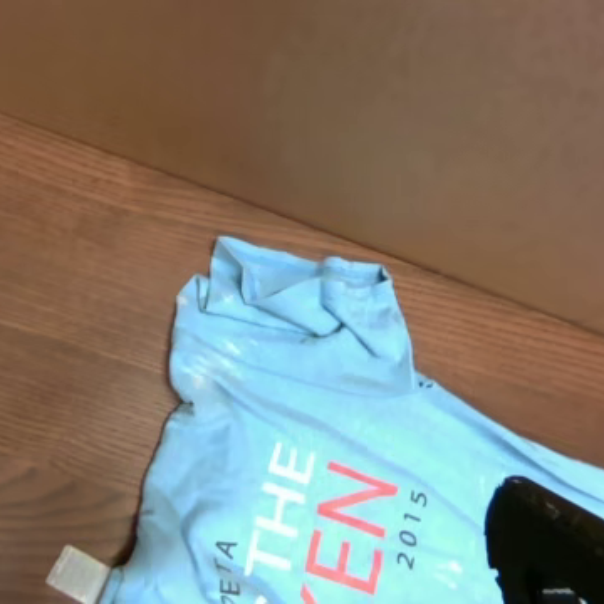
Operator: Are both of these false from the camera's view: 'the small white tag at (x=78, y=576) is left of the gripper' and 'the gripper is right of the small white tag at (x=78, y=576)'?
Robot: No.
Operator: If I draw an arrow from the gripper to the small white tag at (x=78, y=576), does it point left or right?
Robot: Left.
